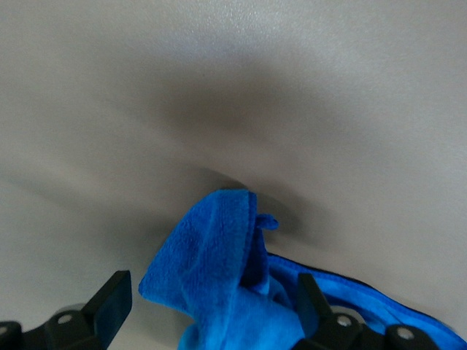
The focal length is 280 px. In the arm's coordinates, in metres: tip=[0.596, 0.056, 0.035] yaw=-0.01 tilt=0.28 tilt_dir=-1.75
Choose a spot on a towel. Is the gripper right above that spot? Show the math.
Towel: at (212, 270)
Where the gripper would land: (216, 278)
Offset right in the picture: about -0.001 m
Offset up in the picture: about 0.011 m
Picture right, in the arm's axes = (cos(yaw), sin(yaw)) = (cos(-0.01), sin(-0.01)) = (1.000, -0.010)
Picture up, in the arm's axes = (-sin(yaw), cos(yaw)) = (0.010, 1.000)
Move = offset right * picture right + offset up * picture up = -0.001 * (1.000, -0.010) + 0.011 * (0.010, 1.000) = (-0.001, 0.011) m
New position = tip + move = (0.596, 0.056) + (-0.001, 0.011) = (0.595, 0.067) m
Distance to move = sqrt((-0.001)^2 + 0.011^2) = 0.011 m
Lined up (within 0.02 m)? 0.011 < 0.02, so yes
